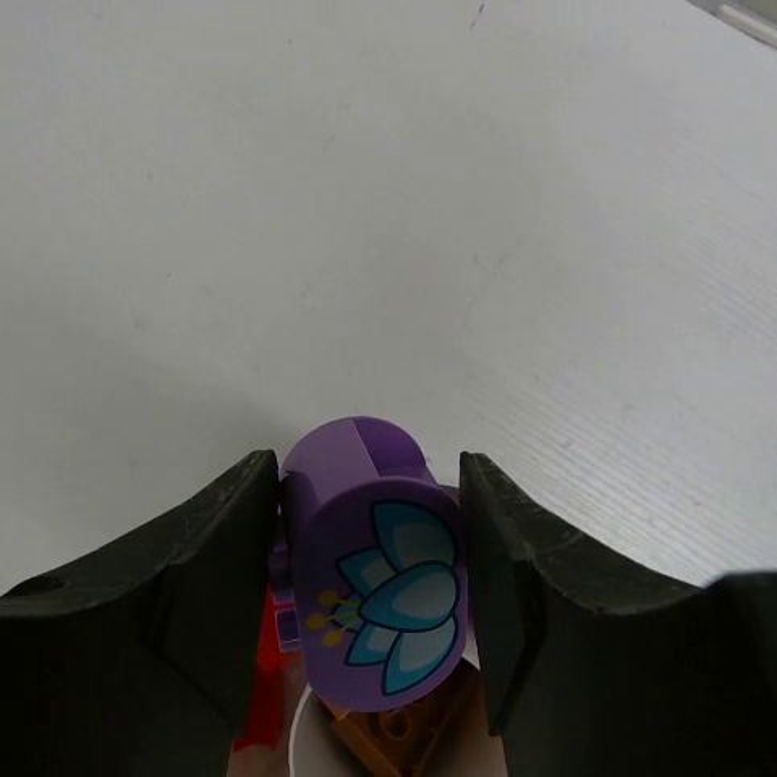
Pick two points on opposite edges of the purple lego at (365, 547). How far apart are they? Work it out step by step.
True size ≈ 6.6 cm
Edges: (350, 418), (384, 711)
Size in pixels = sqrt((384 - 350)^2 + (711 - 418)^2) = 295 px
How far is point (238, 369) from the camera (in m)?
0.302
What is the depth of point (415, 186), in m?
0.312
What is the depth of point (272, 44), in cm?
32.4
